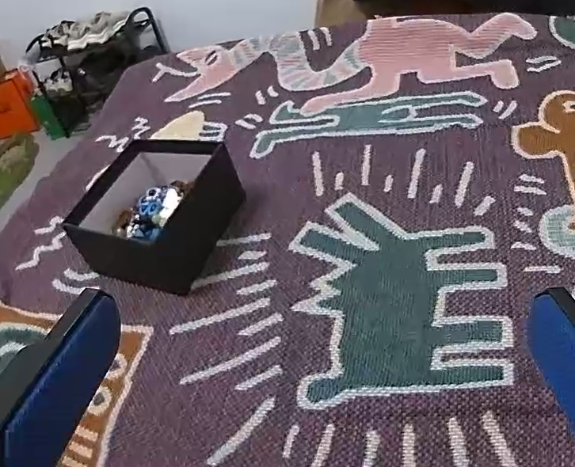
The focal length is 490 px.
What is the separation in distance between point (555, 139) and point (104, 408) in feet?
1.39

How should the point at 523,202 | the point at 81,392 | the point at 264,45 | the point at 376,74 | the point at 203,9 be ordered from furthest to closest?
the point at 203,9 > the point at 264,45 > the point at 376,74 > the point at 523,202 > the point at 81,392

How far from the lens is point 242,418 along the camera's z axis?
0.29 m

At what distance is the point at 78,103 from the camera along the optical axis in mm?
2157

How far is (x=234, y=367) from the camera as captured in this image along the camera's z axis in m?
0.32

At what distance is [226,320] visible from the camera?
344 millimetres

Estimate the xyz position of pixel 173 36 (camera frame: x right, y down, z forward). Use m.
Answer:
(-0.518, -0.850, 1.988)

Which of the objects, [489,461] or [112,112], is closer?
[489,461]

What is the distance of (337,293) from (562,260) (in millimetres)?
159

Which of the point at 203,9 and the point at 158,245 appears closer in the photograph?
the point at 158,245

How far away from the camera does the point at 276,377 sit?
302 mm

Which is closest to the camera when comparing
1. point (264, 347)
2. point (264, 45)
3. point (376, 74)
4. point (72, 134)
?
point (264, 347)

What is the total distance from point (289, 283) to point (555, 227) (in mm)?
200

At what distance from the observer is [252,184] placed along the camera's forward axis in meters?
0.45

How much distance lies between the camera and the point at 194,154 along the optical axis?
1.372ft

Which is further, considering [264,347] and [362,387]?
[264,347]

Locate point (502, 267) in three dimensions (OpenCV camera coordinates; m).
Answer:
(0.146, 0.027, 0.313)

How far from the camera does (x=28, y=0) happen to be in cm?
195.4

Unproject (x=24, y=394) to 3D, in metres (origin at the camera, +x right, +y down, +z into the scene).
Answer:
(-0.047, 0.031, 0.076)

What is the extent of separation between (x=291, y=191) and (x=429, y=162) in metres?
0.12

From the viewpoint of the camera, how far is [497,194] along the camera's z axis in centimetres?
35.9

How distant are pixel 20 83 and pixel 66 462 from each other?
248.0cm

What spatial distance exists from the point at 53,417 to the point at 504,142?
41.1cm
